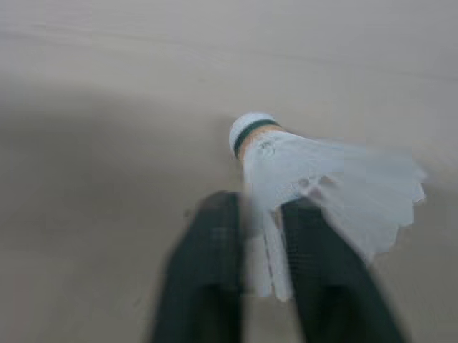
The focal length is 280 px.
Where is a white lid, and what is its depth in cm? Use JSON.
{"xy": [247, 119], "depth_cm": 14.3}
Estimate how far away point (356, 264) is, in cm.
6.3
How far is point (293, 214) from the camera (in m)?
0.076
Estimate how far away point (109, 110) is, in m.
0.159
